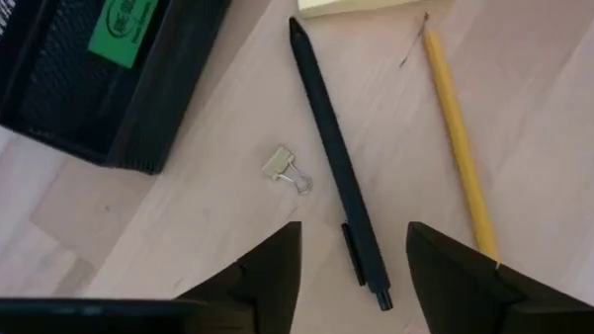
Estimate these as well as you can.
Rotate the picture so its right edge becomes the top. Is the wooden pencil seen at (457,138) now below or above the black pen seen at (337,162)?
Above

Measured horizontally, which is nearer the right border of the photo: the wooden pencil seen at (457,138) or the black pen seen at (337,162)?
The wooden pencil

